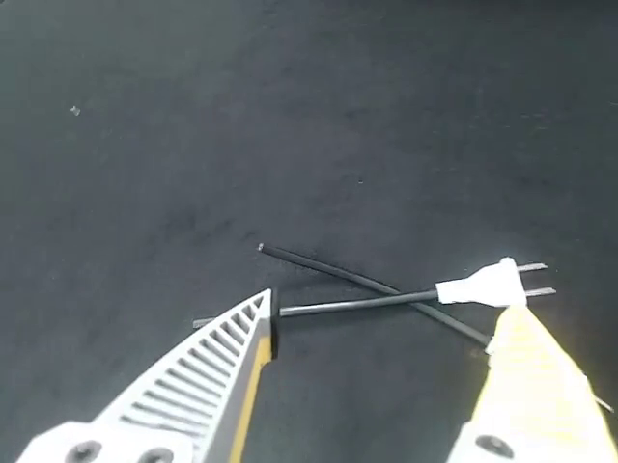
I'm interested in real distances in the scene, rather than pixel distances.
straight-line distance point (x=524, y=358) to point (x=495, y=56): 19.3 cm
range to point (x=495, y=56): 23.8 cm
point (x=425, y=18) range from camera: 25.1 cm
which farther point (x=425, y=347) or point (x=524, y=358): Point (x=425, y=347)
